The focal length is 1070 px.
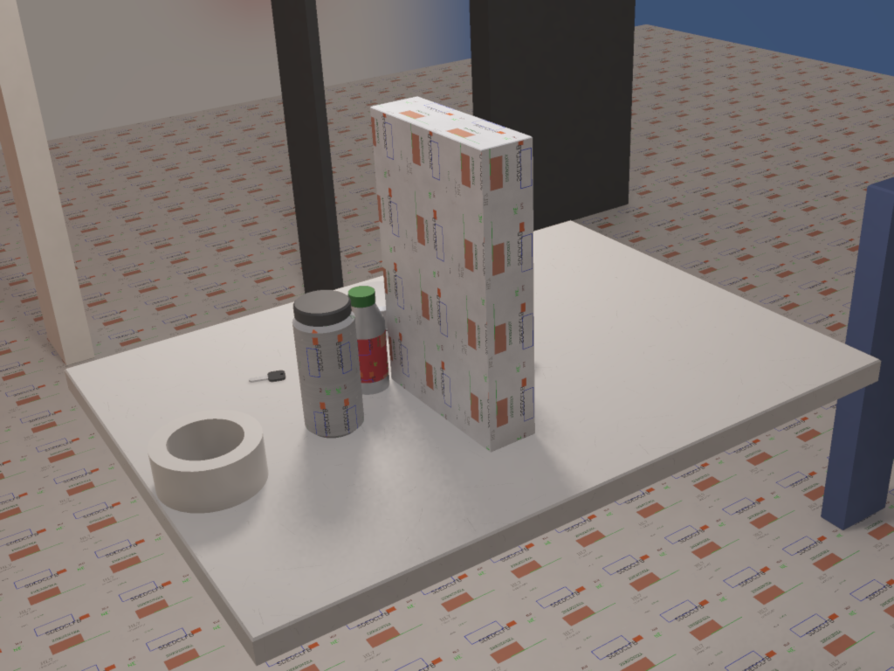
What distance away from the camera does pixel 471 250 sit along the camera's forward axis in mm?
1008

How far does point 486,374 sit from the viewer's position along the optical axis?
3.452 feet

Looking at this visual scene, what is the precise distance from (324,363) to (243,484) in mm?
146

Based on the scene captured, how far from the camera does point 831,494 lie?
7.552 ft

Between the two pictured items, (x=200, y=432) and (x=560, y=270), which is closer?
(x=200, y=432)

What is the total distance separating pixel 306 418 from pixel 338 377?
0.225 feet

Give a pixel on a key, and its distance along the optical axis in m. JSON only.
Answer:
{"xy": [271, 377], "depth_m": 1.248}

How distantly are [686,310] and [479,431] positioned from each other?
1.310 feet

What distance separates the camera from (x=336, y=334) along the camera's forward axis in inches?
42.19

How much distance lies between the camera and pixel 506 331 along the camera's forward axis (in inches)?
41.08

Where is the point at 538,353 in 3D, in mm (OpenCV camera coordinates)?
(109, 21, 1277)

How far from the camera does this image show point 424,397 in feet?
3.870

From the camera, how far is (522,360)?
1070 millimetres

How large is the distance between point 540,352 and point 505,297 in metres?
0.265

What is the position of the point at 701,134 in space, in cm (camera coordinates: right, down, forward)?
(115.5, -90.9, 486.4)

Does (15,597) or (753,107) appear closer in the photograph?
(15,597)

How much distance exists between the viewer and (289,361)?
4.223 ft

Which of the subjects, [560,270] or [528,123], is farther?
[528,123]
